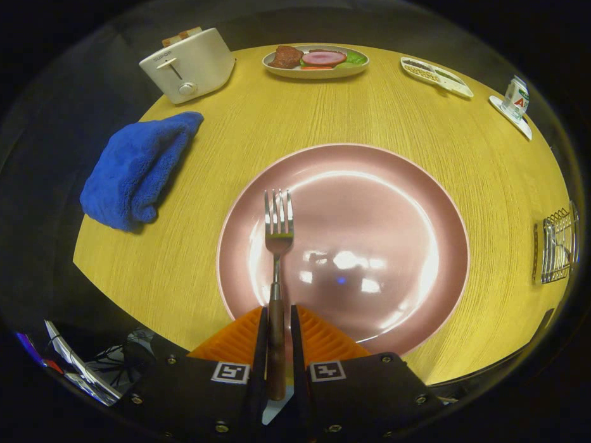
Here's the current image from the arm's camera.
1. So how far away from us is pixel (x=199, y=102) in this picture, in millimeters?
Roughly 273 millimeters from the viewpoint.
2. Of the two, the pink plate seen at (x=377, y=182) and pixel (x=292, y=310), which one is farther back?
My answer is the pink plate seen at (x=377, y=182).
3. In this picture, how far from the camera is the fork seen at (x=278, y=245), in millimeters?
That's 161 millimeters.
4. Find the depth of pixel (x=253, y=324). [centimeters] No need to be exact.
11 centimeters, roughly.
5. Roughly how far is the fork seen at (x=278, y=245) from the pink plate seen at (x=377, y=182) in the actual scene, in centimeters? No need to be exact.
Looks like 11 centimeters.
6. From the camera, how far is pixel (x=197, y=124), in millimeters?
Pixel (x=197, y=124) sits about 233 millimeters away.
